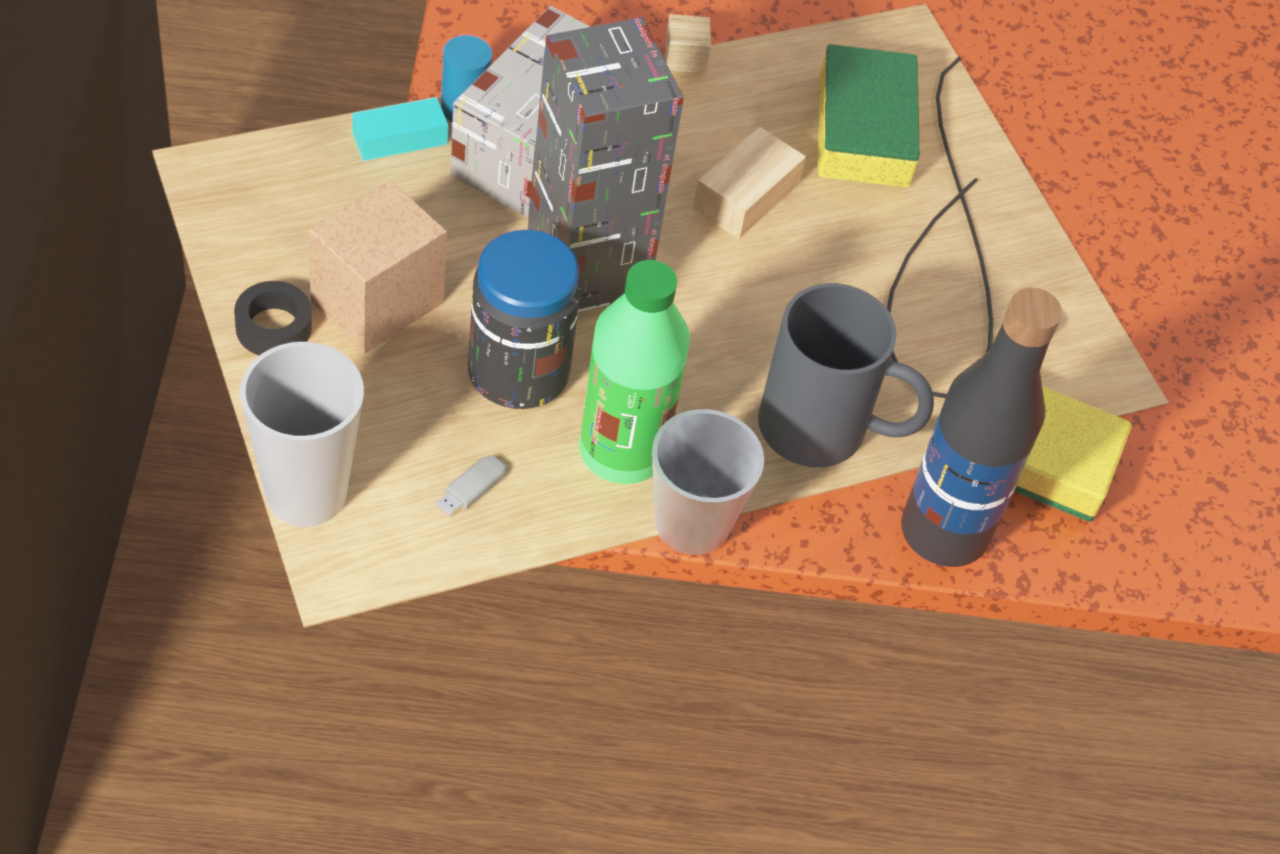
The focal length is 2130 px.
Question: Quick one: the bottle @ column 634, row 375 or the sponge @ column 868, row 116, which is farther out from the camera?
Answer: The sponge is the more distant one.

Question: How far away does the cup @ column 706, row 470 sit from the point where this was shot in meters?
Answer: Around 1.37 meters.

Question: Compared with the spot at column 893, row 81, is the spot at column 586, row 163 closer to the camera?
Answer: yes

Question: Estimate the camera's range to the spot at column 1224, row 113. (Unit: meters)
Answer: 1.65 meters or so.

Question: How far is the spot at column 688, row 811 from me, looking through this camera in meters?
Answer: Somewhere near 2.05 meters.

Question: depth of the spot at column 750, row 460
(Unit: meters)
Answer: 1.33 meters from the camera.

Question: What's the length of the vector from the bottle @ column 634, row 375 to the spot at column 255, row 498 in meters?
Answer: Somewhere around 1.00 meters.

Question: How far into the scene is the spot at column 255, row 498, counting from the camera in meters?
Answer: Roughly 2.21 meters from the viewpoint.

